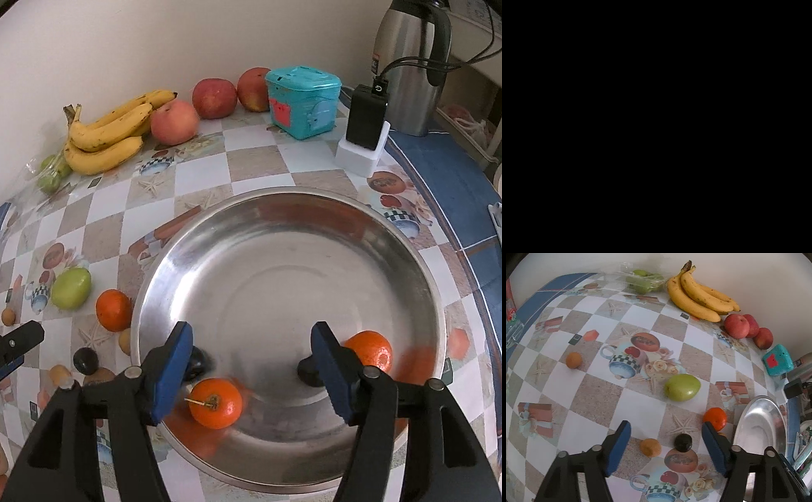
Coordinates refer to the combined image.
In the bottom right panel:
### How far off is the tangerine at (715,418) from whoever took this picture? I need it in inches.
It's 6 inches away.

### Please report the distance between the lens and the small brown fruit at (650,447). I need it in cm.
Somewhere near 13 centimeters.

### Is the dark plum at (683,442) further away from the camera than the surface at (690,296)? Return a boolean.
false

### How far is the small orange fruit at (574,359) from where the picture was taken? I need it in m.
I'd say 0.16 meters.

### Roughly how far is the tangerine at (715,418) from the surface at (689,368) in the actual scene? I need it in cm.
Around 10 centimeters.

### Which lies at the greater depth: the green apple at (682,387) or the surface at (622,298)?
The surface at (622,298) sits farther back.

